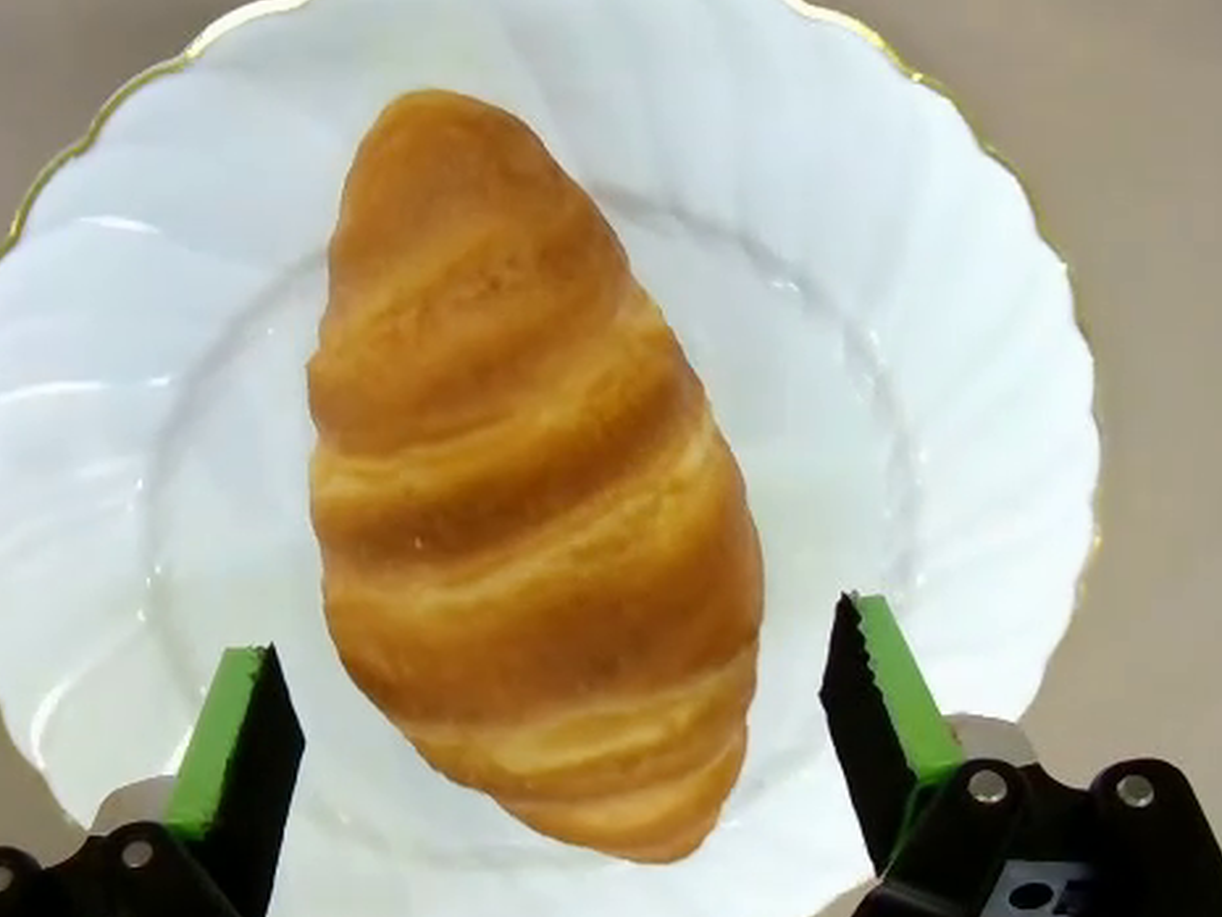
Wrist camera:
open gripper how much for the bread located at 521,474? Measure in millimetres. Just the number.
63
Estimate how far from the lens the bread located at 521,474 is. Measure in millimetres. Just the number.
124
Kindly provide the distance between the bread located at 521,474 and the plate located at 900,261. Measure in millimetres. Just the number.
76
